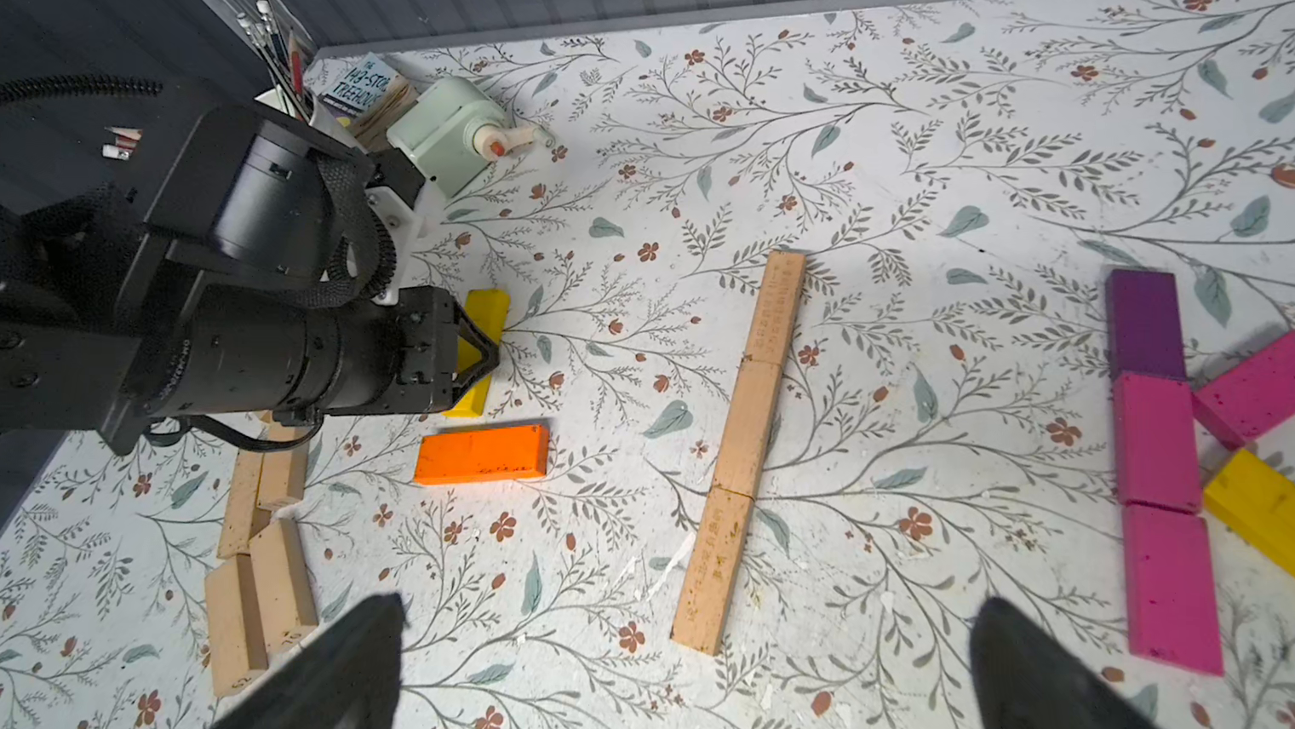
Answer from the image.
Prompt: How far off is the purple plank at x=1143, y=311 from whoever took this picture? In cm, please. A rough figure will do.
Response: 31 cm

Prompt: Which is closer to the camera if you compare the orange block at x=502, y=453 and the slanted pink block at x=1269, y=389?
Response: the slanted pink block

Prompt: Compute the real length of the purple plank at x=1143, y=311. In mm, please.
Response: 56 mm

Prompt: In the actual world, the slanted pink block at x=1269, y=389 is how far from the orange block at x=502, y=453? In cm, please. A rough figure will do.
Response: 42 cm

